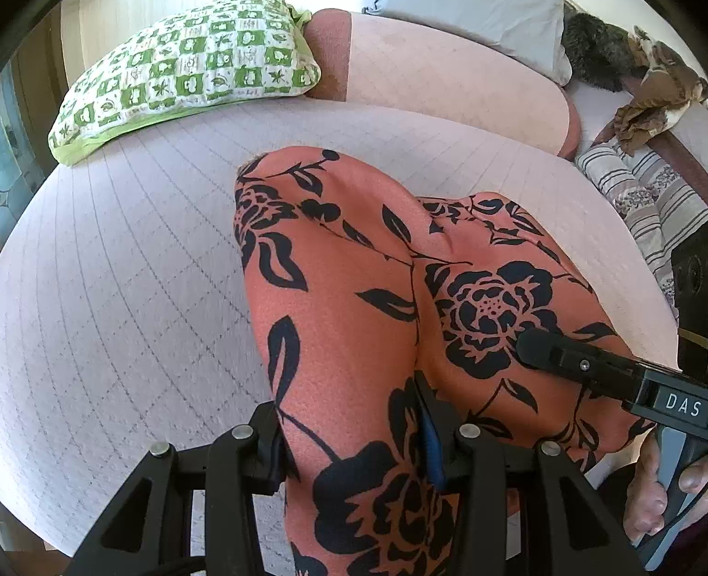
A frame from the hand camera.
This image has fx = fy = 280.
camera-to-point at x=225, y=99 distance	36.2 cm
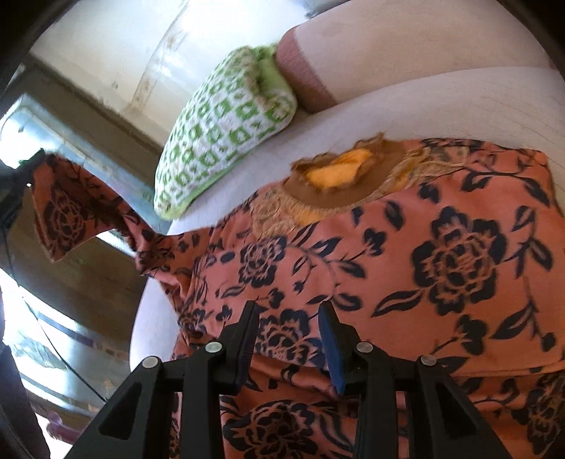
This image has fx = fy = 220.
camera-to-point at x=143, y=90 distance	71.5 cm
